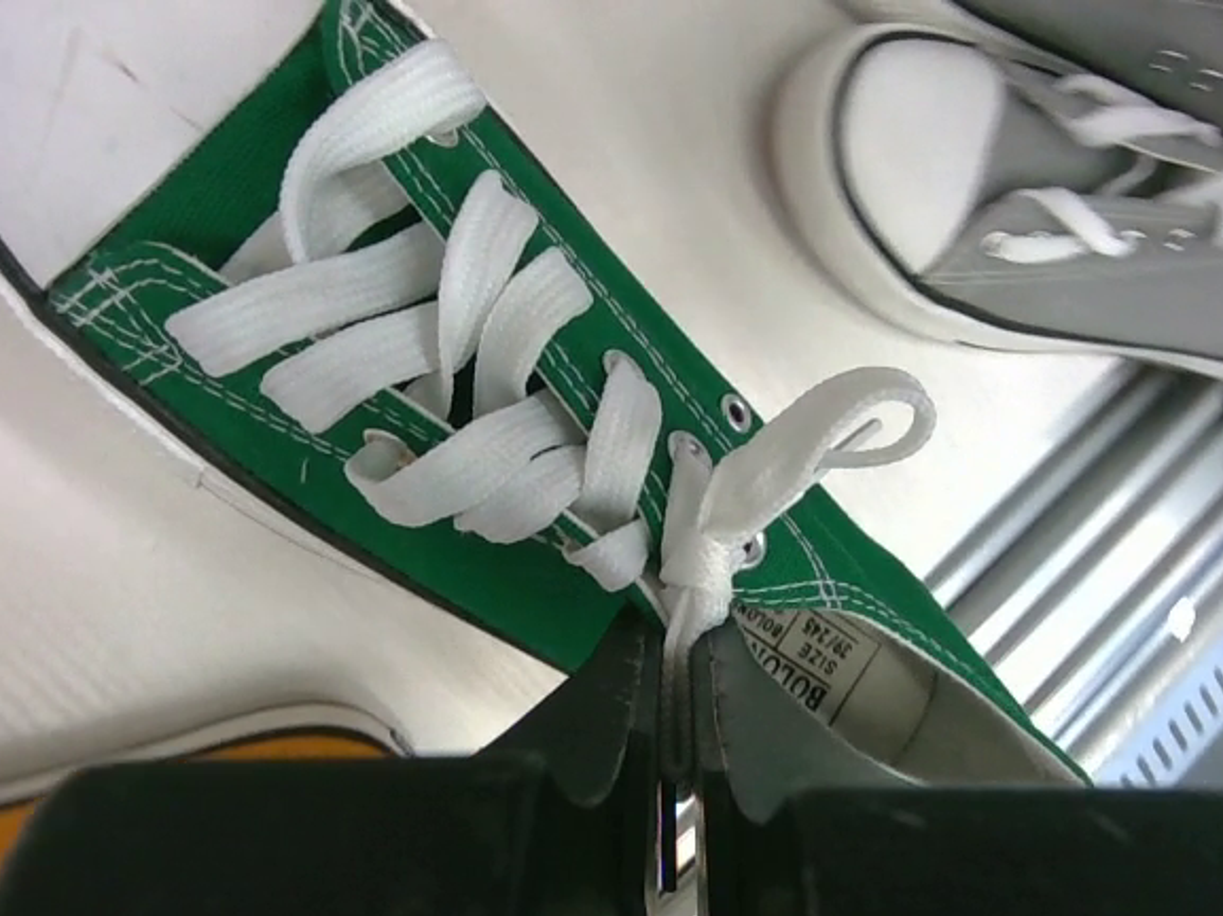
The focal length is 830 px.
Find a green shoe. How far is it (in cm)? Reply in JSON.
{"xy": [361, 306], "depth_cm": 12.7}
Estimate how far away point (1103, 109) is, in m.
0.246
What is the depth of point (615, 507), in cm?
12.8
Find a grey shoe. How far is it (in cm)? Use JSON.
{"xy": [1003, 202], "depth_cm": 25.2}
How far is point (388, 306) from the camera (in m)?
0.129
